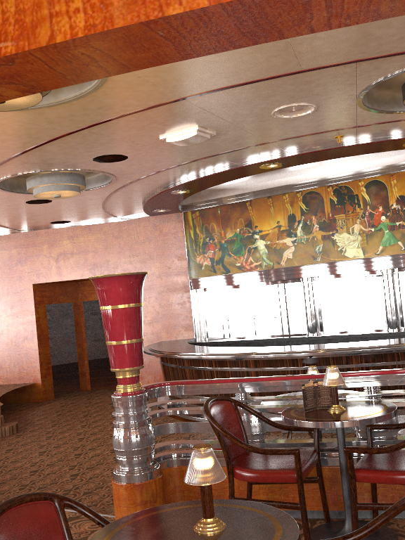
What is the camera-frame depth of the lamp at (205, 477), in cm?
190.7
